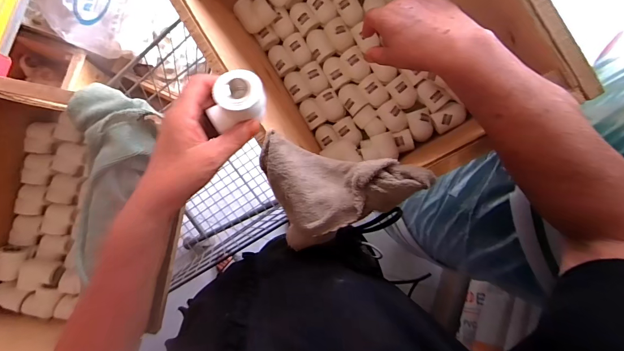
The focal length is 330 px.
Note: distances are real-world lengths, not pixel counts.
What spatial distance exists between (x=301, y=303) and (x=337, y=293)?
4.1cm

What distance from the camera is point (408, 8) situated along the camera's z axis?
329mm

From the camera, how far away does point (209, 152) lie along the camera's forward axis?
27.7cm

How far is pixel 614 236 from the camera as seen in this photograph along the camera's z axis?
0.257 metres

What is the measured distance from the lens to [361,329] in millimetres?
292

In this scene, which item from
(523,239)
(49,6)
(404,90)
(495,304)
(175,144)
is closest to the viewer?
(175,144)

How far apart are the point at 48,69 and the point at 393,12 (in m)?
1.375

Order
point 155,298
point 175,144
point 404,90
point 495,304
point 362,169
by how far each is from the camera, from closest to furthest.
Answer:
point 175,144 < point 362,169 < point 404,90 < point 155,298 < point 495,304

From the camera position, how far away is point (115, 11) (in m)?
1.001

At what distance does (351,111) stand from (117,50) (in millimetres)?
878

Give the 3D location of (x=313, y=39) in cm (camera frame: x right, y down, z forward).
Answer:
(0.3, -23.2, 55.7)

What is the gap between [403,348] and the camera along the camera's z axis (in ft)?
0.894

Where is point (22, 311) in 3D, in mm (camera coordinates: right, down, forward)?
(-498, 234, 558)

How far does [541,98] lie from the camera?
0.923ft

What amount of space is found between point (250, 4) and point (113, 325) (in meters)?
0.473

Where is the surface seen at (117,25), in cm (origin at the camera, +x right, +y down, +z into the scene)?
(-60.4, -46.6, 101.2)

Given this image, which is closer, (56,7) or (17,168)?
(17,168)

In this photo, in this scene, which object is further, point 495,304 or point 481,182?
point 495,304

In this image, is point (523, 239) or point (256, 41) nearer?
point (523, 239)

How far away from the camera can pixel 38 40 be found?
113.8 cm

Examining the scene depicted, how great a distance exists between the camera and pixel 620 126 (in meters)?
0.358

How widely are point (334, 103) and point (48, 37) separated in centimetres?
118.5

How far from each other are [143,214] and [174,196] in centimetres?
2.8
